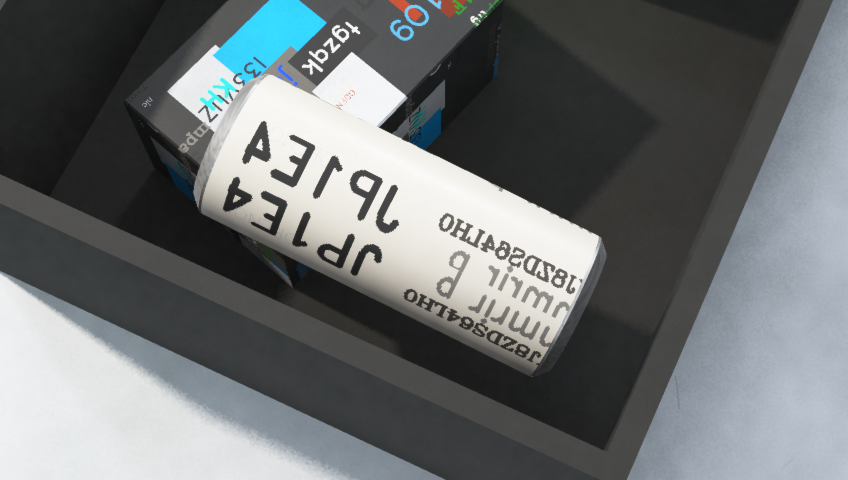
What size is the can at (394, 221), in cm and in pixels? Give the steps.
Real span ≈ 13.3 cm
Edge pixels: (214, 133), (581, 314)
Apparent span = √((581 − 214)² + (314 − 133)²) = 409 px
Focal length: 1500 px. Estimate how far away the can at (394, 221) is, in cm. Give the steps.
Distance = focal length × real span / apparent span = 1500 × 13.3 / 409 = 48.8 cm
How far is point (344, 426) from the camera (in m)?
0.566
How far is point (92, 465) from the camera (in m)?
0.574
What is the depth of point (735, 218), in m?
0.477
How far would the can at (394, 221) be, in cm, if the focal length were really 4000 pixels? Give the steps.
Distance = focal length × real span / apparent span = 4000 × 13.3 / 409 = 130.1 cm
